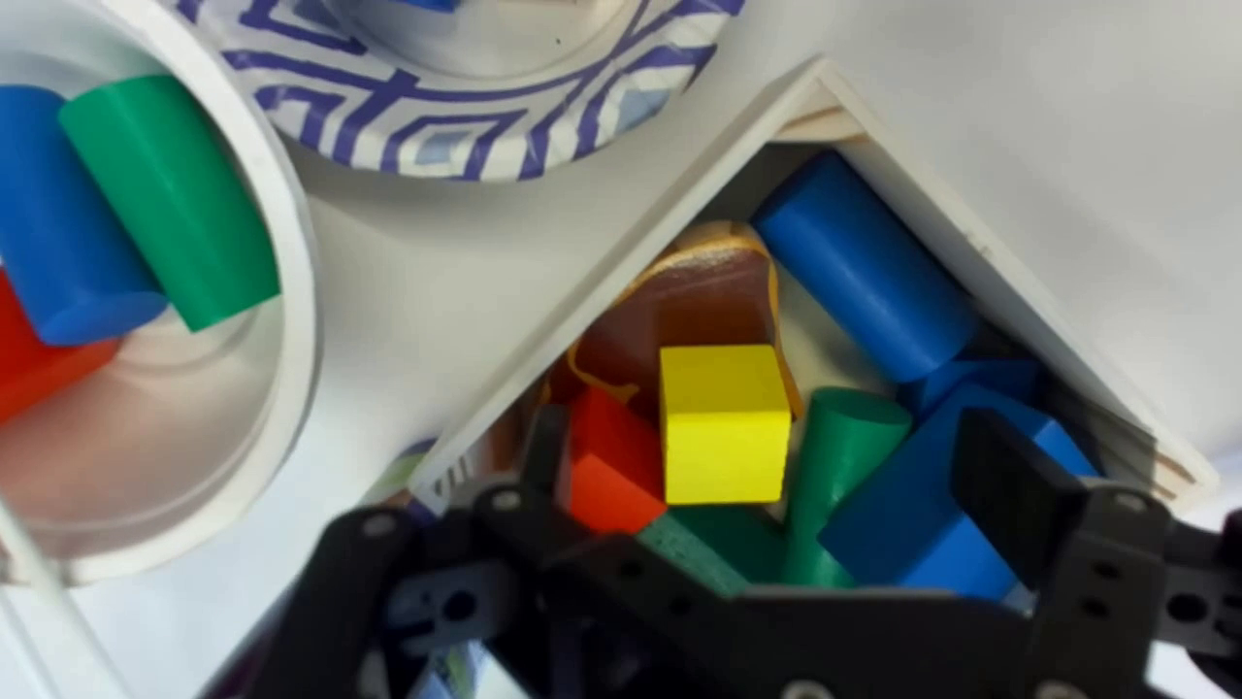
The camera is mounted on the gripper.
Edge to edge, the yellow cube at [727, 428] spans 31 millimetres.
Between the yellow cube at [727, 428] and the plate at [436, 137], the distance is 99 millimetres.
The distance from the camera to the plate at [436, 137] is 172 millimetres.
